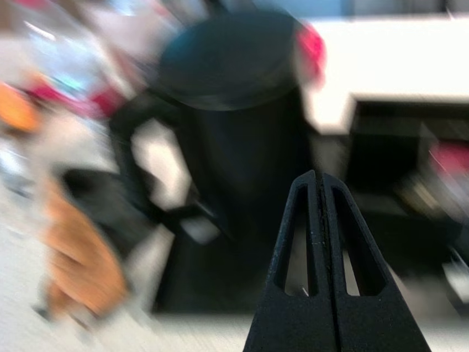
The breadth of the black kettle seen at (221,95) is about 15.2 cm.
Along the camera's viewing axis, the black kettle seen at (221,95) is 23.7 cm out.
